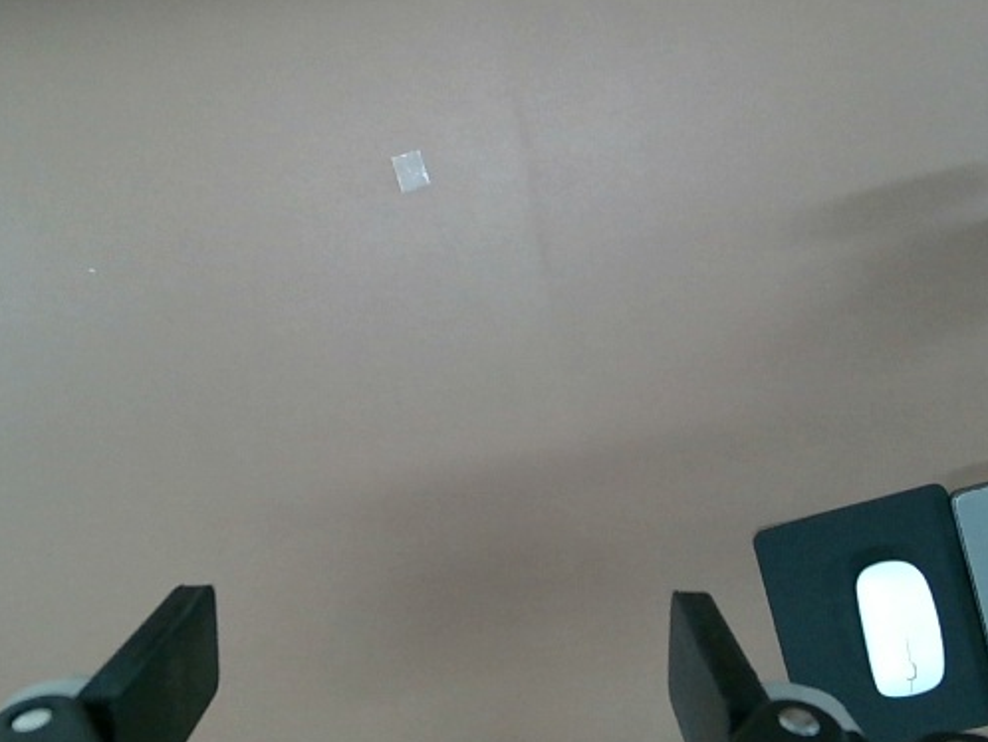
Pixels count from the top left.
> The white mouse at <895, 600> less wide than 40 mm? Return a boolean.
false
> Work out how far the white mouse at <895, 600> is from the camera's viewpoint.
61.8 cm
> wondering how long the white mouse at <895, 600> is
11.2 cm
